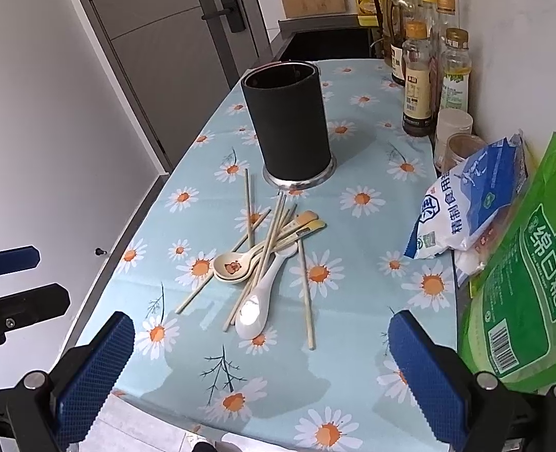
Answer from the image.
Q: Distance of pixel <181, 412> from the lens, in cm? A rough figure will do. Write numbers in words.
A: Twenty-eight centimetres
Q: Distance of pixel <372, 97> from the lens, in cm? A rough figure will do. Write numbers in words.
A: Sixty-two centimetres
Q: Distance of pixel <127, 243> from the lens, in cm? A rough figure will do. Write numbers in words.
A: One hundred seventy-six centimetres
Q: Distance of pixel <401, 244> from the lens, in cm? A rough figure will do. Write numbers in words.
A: Thirty-seven centimetres
